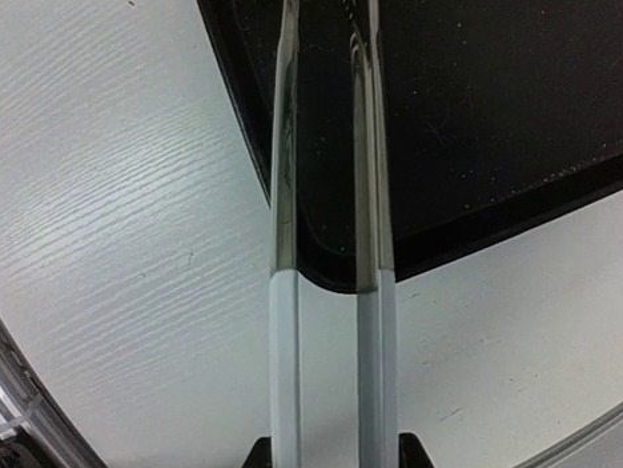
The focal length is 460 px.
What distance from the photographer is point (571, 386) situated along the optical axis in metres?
0.306

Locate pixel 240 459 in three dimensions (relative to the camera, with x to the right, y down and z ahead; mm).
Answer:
(-52, 158, 294)

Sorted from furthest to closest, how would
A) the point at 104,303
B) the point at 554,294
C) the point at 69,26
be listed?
the point at 554,294 → the point at 104,303 → the point at 69,26

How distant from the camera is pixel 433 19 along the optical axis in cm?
23.0

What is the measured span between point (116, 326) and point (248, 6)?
200mm

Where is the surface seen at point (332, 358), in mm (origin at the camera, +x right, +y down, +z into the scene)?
(12, 77, 278)

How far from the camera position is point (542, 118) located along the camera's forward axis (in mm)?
249

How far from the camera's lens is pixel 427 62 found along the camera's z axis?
236 mm

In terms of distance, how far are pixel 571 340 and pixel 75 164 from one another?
0.351 m

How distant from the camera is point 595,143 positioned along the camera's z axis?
0.256m

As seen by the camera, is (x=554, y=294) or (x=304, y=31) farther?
(x=554, y=294)

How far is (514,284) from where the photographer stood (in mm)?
277

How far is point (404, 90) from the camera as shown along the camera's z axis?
23.9cm

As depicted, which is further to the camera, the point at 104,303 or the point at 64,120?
the point at 104,303

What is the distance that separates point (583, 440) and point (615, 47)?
0.342 meters

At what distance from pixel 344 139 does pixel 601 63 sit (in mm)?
181

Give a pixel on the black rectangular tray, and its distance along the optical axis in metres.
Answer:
(525, 64), 0.240 metres

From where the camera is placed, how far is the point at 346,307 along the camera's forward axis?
27.0 centimetres
